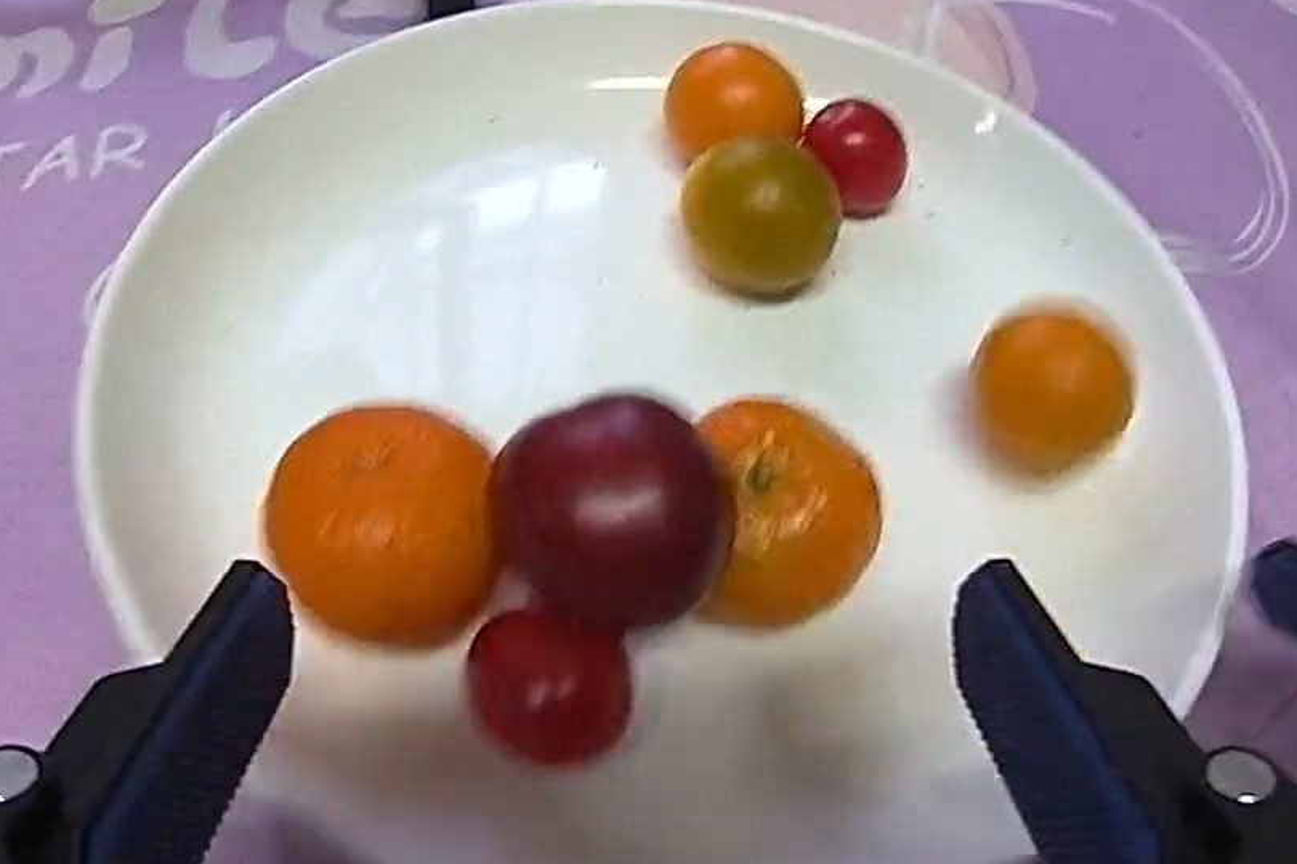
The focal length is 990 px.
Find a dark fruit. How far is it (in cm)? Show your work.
Location: (613, 505)
Endpoints: (500, 554), (722, 480)
Size in pixels = √((722 - 500)² + (554 - 480)²) = 234 px
True size ≈ 3.7 cm
Distance = focal length × true size / size in pixels = 990 × 3.7 / 234 = 15.7 cm
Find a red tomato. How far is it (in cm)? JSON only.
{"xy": [550, 685], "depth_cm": 15.2}
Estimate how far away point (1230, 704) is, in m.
0.184
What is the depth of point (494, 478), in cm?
15.6
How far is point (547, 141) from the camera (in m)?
0.274
